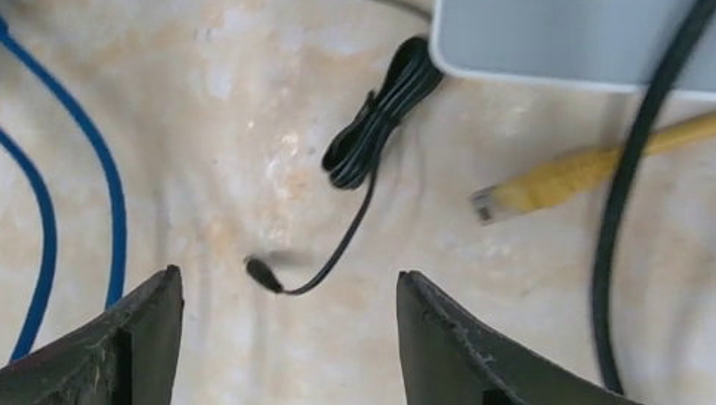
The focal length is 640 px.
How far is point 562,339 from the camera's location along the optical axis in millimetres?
231

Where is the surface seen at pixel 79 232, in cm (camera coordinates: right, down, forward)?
(-14.3, 1.5, 31.6)

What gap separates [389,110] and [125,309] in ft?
0.443

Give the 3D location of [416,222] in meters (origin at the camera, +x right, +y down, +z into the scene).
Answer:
(0.021, 0.007, 0.244)

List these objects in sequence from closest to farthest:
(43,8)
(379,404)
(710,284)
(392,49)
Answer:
(710,284) → (392,49) → (379,404) → (43,8)

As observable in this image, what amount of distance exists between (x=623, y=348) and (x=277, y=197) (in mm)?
140

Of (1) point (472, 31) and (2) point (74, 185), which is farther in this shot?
(2) point (74, 185)

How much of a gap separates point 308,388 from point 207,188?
0.098m

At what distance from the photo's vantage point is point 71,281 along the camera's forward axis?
325 mm

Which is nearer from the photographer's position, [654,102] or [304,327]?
[654,102]

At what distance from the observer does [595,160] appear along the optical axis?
21.4 cm

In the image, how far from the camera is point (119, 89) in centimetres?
28.9

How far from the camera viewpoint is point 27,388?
77 millimetres

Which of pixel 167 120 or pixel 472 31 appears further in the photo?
pixel 167 120

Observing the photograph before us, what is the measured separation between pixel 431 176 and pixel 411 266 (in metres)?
0.036

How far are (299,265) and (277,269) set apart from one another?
0.037 ft

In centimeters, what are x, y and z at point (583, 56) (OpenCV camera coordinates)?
(6.6, -4.3, 19.2)

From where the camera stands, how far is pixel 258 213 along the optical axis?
27.1 cm

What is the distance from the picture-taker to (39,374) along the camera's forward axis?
0.082 metres

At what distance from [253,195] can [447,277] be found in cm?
8.8

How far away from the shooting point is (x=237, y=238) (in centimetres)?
27.8

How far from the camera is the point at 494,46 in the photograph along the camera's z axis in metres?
0.201

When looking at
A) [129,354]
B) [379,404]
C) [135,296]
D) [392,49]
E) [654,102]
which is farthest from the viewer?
[379,404]
